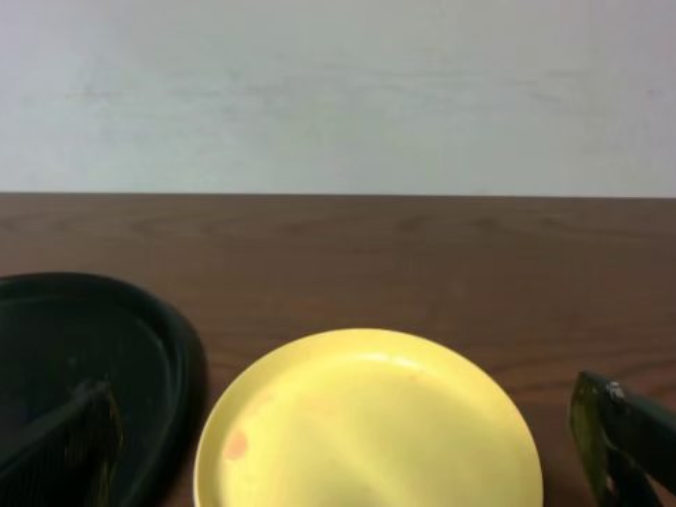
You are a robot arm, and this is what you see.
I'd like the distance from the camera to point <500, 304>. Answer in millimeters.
417 millimeters.
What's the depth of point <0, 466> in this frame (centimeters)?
6.4 centimeters.
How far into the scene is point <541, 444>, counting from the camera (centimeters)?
28.8 centimeters.
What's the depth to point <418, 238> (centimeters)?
52.8 centimeters.
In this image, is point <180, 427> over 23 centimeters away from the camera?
Yes.
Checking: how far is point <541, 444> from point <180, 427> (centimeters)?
23.0 centimeters.
